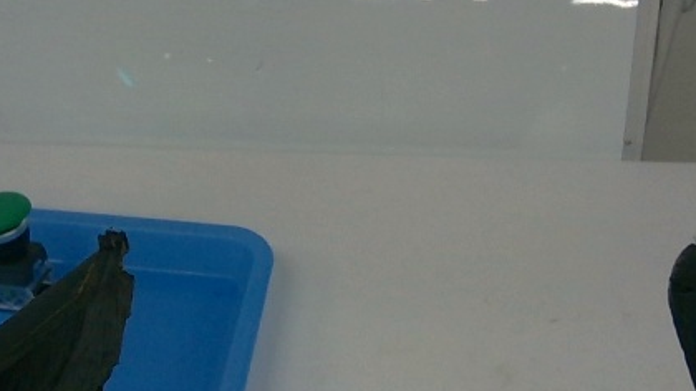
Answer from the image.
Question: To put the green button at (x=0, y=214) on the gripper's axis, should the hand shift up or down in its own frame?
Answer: down

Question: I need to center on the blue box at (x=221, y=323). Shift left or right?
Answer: left

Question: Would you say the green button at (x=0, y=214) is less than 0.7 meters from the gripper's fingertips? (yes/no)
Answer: yes

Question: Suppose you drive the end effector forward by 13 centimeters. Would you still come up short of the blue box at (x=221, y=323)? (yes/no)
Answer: yes

